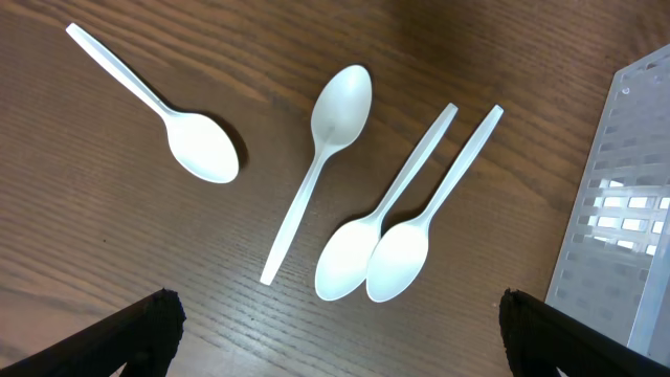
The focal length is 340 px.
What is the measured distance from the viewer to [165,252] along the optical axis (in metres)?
0.246

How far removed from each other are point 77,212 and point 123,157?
5.1 cm

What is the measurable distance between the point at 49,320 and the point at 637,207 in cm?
39.5

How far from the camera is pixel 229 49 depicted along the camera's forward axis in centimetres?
24.8

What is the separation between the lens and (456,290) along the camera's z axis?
0.822 ft

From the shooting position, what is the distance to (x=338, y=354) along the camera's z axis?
0.248 meters

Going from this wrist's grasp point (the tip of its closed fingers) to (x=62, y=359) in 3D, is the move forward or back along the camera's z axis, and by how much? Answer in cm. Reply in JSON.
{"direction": "back", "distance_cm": 3.8}

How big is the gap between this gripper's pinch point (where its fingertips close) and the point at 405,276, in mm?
155

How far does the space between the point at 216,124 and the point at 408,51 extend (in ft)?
0.489

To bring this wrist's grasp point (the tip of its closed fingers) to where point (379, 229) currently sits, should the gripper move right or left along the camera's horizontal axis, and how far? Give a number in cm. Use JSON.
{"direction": "right", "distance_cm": 3.1}

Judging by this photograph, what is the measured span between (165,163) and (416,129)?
185mm

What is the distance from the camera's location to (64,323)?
0.802 ft

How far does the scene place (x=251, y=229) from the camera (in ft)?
0.813

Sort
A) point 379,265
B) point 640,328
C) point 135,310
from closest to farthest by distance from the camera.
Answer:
point 135,310
point 640,328
point 379,265

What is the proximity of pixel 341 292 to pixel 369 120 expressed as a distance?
124 millimetres

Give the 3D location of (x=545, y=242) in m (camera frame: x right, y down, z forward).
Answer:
(0.156, 0.040, 0.252)

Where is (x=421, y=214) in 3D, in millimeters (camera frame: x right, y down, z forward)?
(61, 18, 247)

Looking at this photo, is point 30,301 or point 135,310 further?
point 30,301

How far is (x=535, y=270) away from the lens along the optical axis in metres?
0.252

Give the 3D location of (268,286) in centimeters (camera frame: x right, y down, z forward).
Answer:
(-5.0, 7.1, 24.8)

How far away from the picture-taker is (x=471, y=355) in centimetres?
25.0

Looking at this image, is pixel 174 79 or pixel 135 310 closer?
pixel 135 310

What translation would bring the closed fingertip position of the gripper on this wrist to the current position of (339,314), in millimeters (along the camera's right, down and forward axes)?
(3, 58, 153)

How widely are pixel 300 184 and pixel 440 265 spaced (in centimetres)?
11.8

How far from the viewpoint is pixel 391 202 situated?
0.247m

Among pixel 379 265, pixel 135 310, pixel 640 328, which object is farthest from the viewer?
pixel 379 265

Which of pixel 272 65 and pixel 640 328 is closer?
pixel 640 328
